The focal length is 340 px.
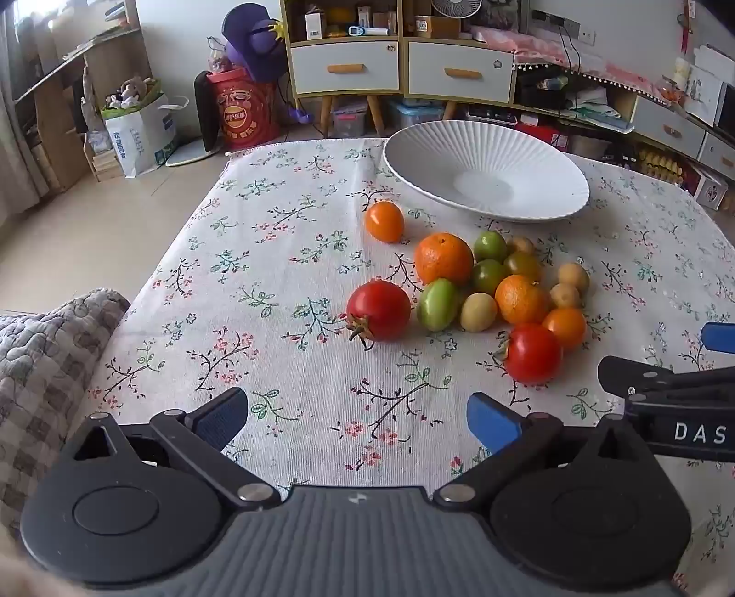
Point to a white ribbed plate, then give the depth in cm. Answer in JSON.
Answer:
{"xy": [487, 172], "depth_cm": 33.1}

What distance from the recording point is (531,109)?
3.027ft

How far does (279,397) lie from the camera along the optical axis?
0.645 feet

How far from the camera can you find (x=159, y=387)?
203mm

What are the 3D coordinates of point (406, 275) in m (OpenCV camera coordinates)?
(0.037, -0.029, 0.254)

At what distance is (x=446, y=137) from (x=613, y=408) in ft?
1.05

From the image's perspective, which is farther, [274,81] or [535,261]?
[274,81]

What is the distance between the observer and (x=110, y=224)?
985 mm

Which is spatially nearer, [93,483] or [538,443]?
[93,483]

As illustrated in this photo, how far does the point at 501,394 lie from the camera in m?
0.19

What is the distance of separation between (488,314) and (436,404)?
0.07 m

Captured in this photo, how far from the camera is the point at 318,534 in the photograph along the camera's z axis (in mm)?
48

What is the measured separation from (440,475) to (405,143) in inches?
12.17

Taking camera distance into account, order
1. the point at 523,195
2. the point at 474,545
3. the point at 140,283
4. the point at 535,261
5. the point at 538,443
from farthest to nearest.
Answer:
1. the point at 140,283
2. the point at 523,195
3. the point at 535,261
4. the point at 538,443
5. the point at 474,545

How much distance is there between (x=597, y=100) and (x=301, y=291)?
135.8 cm

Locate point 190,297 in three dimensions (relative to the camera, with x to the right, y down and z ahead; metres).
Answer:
(-0.135, -0.014, 0.254)

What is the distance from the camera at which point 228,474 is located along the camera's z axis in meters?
0.06

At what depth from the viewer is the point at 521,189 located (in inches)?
12.07

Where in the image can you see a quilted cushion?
(41, 358)
